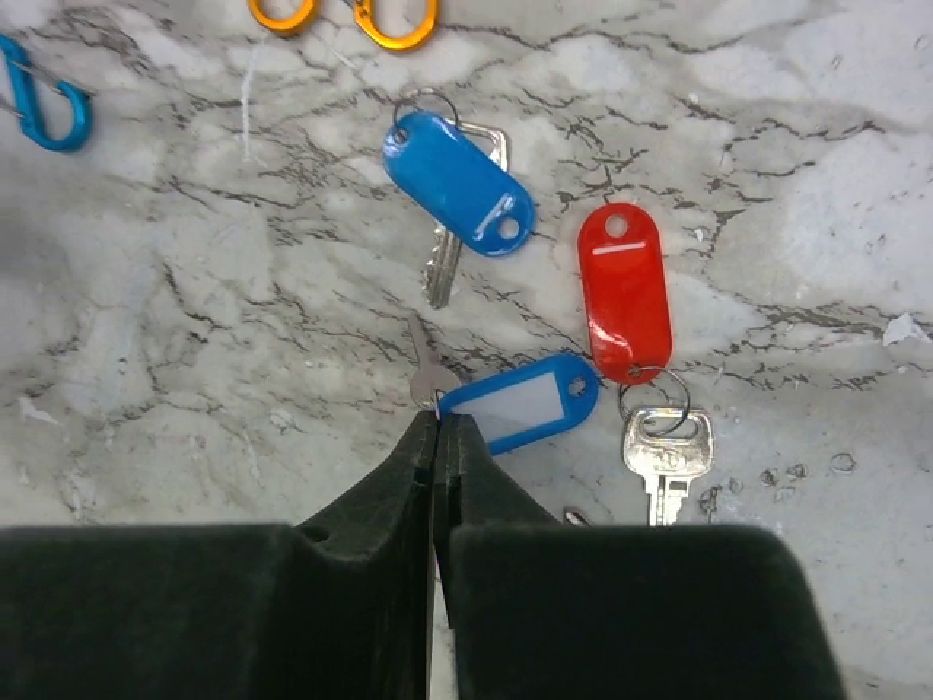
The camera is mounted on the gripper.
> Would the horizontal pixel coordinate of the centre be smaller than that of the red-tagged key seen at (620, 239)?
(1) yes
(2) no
1
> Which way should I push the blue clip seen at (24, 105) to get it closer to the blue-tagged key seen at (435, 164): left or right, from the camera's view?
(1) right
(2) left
1
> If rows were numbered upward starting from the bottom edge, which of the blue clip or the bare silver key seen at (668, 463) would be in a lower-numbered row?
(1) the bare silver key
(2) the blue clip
1
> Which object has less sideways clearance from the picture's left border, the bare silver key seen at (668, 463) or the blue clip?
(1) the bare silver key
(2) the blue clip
2
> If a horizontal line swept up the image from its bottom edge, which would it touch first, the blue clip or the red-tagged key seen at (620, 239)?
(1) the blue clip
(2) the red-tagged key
2
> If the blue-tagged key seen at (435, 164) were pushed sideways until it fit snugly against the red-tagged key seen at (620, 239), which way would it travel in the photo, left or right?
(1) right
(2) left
1
